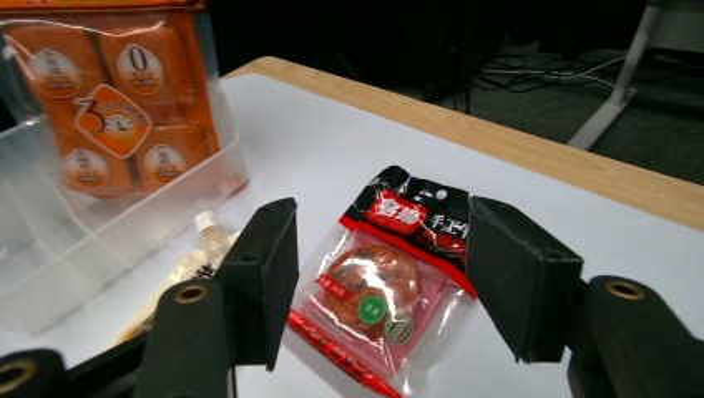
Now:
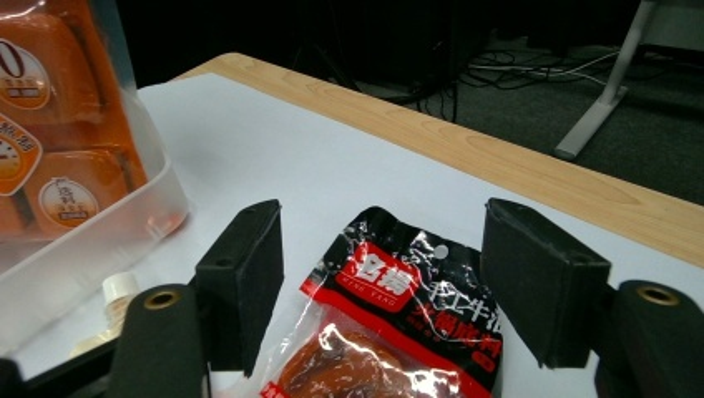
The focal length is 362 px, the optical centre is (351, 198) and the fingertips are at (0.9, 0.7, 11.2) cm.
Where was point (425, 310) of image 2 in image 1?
[430, 232]
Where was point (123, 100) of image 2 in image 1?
[207, 88]
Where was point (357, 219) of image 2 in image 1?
[380, 175]
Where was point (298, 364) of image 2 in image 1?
[340, 262]
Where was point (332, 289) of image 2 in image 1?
[362, 221]
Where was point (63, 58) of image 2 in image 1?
[173, 57]
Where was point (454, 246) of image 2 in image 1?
[452, 190]
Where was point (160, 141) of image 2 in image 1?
[232, 119]
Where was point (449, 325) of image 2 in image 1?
[445, 242]
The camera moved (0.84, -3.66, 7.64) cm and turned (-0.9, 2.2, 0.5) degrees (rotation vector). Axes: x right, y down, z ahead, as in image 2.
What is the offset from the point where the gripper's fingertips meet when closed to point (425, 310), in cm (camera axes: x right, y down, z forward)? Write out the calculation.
Match in image 1: (430, 232)
Lens distortion: small
Corrected for the turn = (430, 232) rotated by (0.9, -2.2, -0.5) degrees = (416, 225)
Parallax in y = 225 - 310 = -85 px
Pixels from centre = 225 - 198 = 27 px
Depth = (focal length · move down - pixels from centre · move ahead) / parallax = (362 · (-3.66) - 27 · 7.64) / (-85) = (-1324.92 - 206.28) / (-85) = -1531.2 / (-85) = 18.0 cm
Right of the camera = (x - centre x) · depth / focal length = (425 - 351) · 18.0 / 362 = 3.7 cm
Down from the camera = (y - centre y) · depth / focal length = (310 - 198) · 18.0 / 362 = 5.6 cm
From the fingertips = (right, down, depth) - fingertips = (3.7, 5.6, 18.0) - (0.9, 0.7, 11.2) = (2.8, 4.9, 6.8) cm
Between the fingers? no
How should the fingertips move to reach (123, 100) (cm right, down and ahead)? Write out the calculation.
Match in image 1: (207, 88)
Lens distortion: small
Corrected for the turn = (207, 88) rotated by (0.9, -2.2, -0.5) degrees = (189, 81)
Parallax in x = 189 - 123 = 66 px
Pixels from centre = 189 - 351 = -162 px
Depth = (focal length · move right - pixels from centre · move ahead) / parallax = (362 · 0.84 - (-162) · 7.64) / 66 = (304.08 - (-1237.68)) / 66 = 1541.76 / 66 = 23.4 cm
Right of the camera ≈ -14.9 cm
Down from the camera ≈ -6.4 cm
From the fingertips = (right, down, depth) - fingertips = (-14.9, -6.4, 23.4) - (0.9, 0.7, 11.2) = (-15.8, -7.1, 12.2) cm
Between the fingers? no
